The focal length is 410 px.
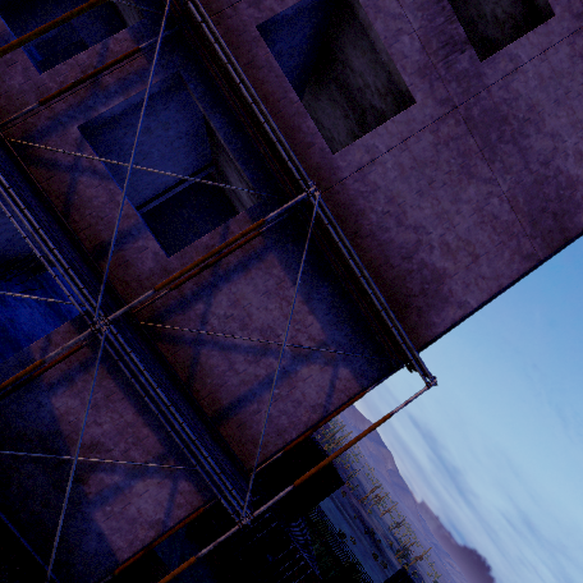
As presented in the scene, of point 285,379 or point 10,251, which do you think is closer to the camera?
point 285,379

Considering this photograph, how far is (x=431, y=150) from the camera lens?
892 cm

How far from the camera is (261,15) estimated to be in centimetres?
844

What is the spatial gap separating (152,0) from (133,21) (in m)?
5.83

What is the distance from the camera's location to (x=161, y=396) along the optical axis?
21.6 ft

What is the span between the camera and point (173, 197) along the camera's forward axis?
19.9 m

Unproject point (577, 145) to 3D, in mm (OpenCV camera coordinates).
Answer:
(6726, -3420, 9359)

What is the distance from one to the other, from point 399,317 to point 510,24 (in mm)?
8680

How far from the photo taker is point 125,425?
26.9 ft

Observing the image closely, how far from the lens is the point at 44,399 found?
8028 millimetres

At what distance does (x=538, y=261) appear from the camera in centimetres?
927

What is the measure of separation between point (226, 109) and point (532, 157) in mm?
6890

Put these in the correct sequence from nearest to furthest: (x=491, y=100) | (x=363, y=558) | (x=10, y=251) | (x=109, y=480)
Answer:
(x=109, y=480)
(x=491, y=100)
(x=10, y=251)
(x=363, y=558)

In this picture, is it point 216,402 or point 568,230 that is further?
point 568,230

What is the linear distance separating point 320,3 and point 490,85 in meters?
4.44

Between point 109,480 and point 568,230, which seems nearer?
point 109,480

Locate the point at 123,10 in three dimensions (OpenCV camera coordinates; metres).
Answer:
(-5.27, -8.86, 13.61)

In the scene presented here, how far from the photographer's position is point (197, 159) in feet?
48.8

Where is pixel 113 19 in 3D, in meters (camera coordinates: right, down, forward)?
(-6.45, -9.90, 15.73)

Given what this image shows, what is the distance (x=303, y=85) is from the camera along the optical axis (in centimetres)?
1430

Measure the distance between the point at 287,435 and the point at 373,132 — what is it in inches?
264

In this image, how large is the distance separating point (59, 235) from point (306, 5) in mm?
6802

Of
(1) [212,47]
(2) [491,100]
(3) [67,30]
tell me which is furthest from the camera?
(3) [67,30]
